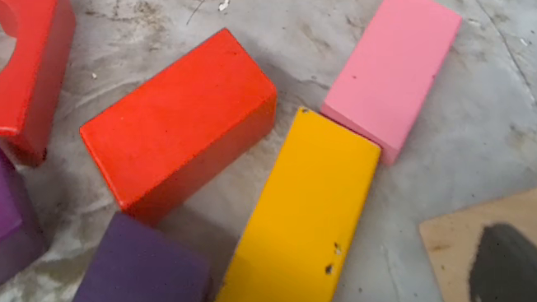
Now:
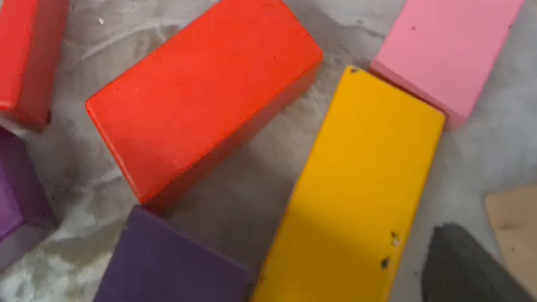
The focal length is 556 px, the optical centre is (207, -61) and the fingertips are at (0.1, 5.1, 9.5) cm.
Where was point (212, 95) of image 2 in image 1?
[183, 122]
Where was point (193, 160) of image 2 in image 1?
[167, 174]
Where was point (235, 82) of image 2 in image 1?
[203, 112]
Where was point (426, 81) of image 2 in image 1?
[364, 120]
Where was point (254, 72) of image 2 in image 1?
[219, 104]
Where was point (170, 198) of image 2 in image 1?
[147, 211]
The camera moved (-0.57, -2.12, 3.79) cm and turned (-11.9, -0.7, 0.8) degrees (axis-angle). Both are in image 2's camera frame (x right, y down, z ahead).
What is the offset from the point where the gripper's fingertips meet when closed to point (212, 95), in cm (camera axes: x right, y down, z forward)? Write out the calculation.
Match in image 1: (183, 122)
Lens distortion: small
Without the rotation = (183, 122) rotated by (11.9, 0.7, -0.8) degrees = (192, 1)
Shift in y = 1 − 95 = -94 px
Pixels from centre = 1 − (-61) = 62 px
Depth = (focal length × move down − pixels from centre × move ahead) ÷ shift = (556 × (-2.12) − 62 × 3.79) ÷ (-94) = (-1178.72 − 234.98) ÷ (-94) = -1413.7 ÷ (-94) = 15.0 cm
Right of the camera ≈ 0.1 cm
Down from the camera ≈ 4.0 cm
From the fingertips = (right, down, depth) − fingertips = (0.1, 4.0, 15.0) − (0.1, 5.1, 9.5) = (0.0, -1.1, 5.5) cm
Between the fingers? no
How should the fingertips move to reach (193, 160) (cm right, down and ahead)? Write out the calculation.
Match in image 1: (167, 174)
Lens distortion: small
Without the rotation = (167, 174) rotated by (11.9, 0.7, -0.8) degrees = (178, 48)
Shift in y = 48 − 160 = -112 px
Pixels from centre = 48 − (-61) = 109 px
Depth = (focal length × move down − pixels from centre × move ahead) ÷ shift = (556 × (-2.12) − 109 × 3.79) ÷ (-112) = (-1178.72 − 413.11) ÷ (-112) = -1591.83 ÷ (-112) = 14.2 cm
Right of the camera ≈ -0.3 cm
Down from the camera ≈ 5.3 cm
From the fingertips = (right, down, depth) − fingertips = (-0.3, 5.3, 14.2) − (0.1, 5.1, 9.5) = (-0.4, 0.2, 4.7) cm
Between the fingers? no
